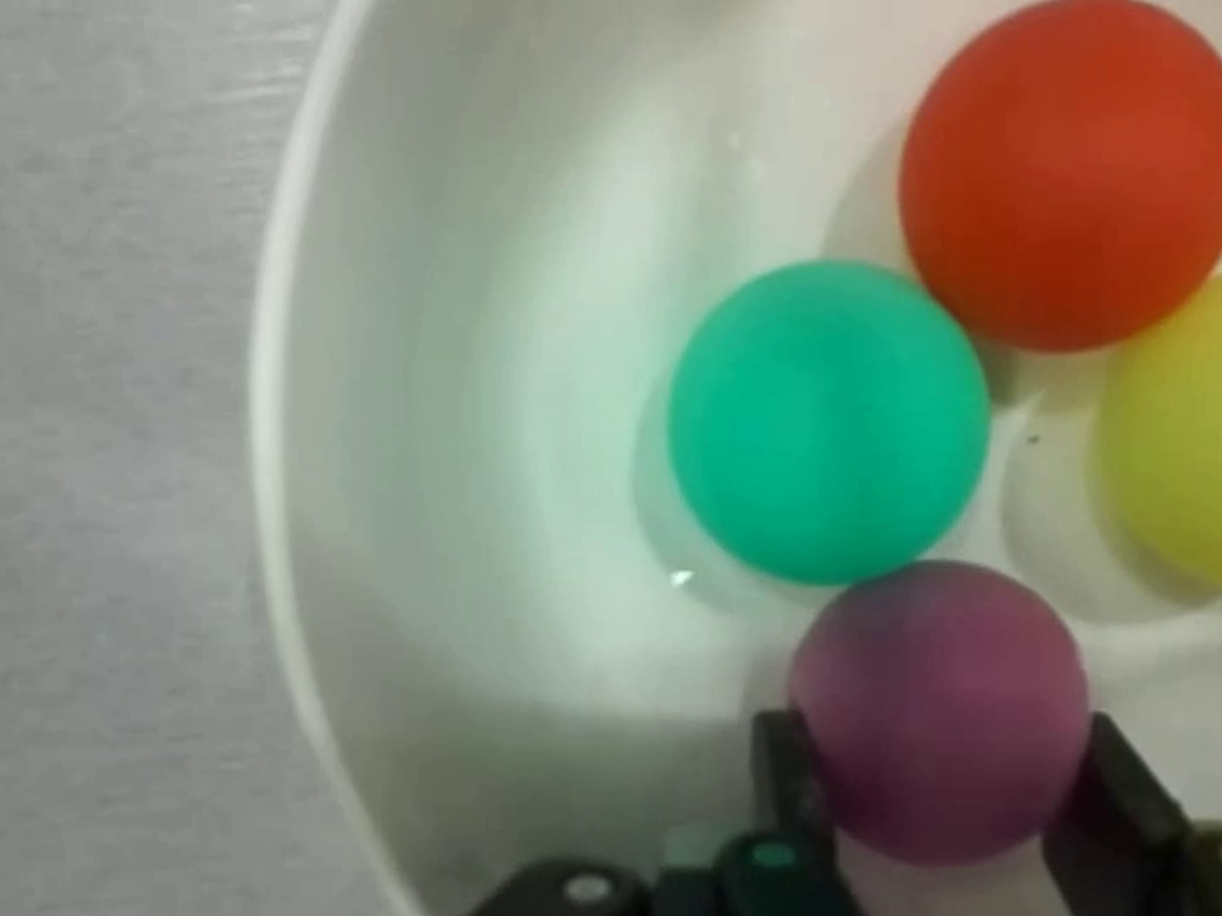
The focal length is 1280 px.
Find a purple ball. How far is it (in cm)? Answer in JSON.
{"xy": [936, 661], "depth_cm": 15.1}
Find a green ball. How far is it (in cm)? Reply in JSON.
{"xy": [827, 404], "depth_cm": 15.2}
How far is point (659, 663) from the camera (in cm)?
17.9
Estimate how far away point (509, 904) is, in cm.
11.8
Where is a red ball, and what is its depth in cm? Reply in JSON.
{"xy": [1076, 159], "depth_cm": 13.8}
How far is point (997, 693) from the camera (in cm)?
15.0
